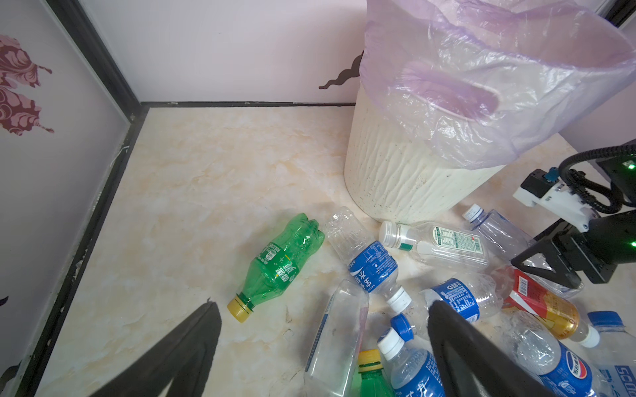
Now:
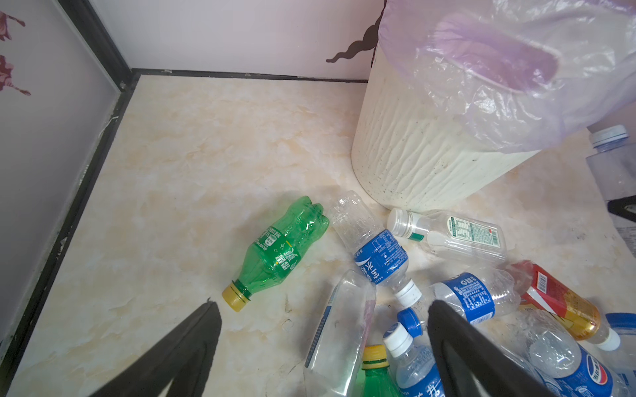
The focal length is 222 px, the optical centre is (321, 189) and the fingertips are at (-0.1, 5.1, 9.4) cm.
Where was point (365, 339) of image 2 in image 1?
[360, 343]
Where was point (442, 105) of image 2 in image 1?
[412, 132]
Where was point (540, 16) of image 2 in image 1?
[475, 66]
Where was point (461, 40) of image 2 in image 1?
[423, 81]
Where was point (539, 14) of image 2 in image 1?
[474, 65]
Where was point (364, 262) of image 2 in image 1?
[357, 272]
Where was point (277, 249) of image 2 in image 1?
[277, 263]
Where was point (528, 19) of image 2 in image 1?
[466, 69]
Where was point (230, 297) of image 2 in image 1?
[235, 309]
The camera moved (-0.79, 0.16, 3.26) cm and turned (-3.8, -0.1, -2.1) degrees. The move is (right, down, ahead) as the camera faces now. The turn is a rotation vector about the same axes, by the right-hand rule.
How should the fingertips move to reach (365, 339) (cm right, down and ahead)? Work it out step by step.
Match in image 1: (360, 343)
Lens distortion: small
Corrected for the turn = (360, 343) rotated by (3.8, 0.1, 2.1) degrees = (354, 323)
Shift in y = 323 - 339 = -16 px
Pixels from centre = 323 - 189 = 134 px
Depth = (focal length · move down - pixels from centre · move ahead) / shift = (222 · 0.16 - 134 · 3.26) / (-16) = (35.52 - 436.84) / (-16) = -401.32 / (-16) = 25.1 cm
Right of the camera ≈ 5.0 cm
Down from the camera ≈ 15.9 cm
Offset = (right, down, depth) - fingertips = (5.0, 15.9, 25.1) - (-0.1, 5.1, 9.4) = (5.1, 10.8, 15.7) cm
If I closed now, would that point be between the fingertips? no
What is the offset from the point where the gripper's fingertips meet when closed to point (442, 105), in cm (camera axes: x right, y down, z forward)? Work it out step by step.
Match in image 1: (412, 132)
Lens distortion: small
Corrected for the turn = (412, 132) rotated by (3.8, 0.1, 2.1) degrees = (417, 119)
Shift in x = 417 - 442 = -25 px
Pixels from centre = 417 - 321 = 96 px
Depth = (focal length · move right - pixels from centre · move ahead) / shift = (222 · (-0.79) - 96 · 3.26) / (-25) = (-175.38 - 312.96) / (-25) = -488.34 / (-25) = 19.5 cm
Right of the camera ≈ 10.6 cm
Down from the camera ≈ -6.9 cm
Offset = (right, down, depth) - fingertips = (10.6, -6.9, 19.5) - (-0.1, 5.1, 9.4) = (10.7, -12.0, 10.1) cm
If I closed now, would that point be between the fingertips? no
